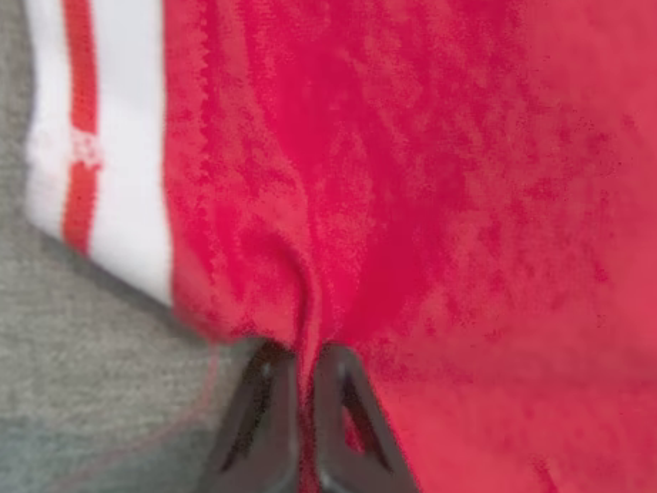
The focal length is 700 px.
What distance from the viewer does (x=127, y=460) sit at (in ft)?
0.30

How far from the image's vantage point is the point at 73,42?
9.1cm

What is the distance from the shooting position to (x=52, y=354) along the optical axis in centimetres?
9.1

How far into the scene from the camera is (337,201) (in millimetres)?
104

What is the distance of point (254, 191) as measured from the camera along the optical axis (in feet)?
0.32

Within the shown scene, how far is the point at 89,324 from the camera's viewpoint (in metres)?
0.09
